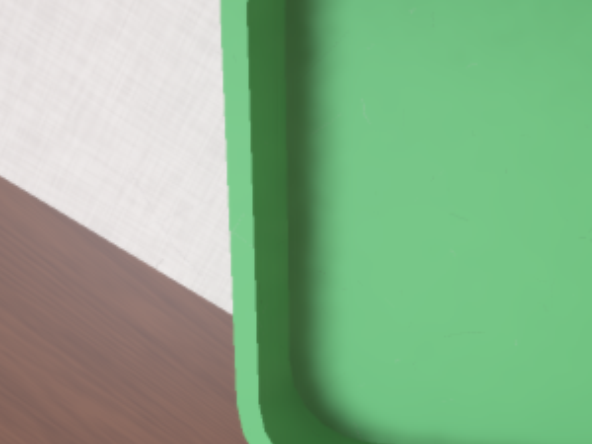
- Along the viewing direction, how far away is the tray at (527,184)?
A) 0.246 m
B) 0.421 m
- A
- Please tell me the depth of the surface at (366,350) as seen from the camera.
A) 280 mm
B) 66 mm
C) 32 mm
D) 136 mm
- A
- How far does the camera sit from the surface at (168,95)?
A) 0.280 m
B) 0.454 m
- A
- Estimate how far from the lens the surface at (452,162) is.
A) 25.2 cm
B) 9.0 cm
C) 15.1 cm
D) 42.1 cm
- A
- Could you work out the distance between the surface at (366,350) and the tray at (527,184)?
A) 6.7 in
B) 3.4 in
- B
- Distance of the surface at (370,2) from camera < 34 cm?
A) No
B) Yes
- B
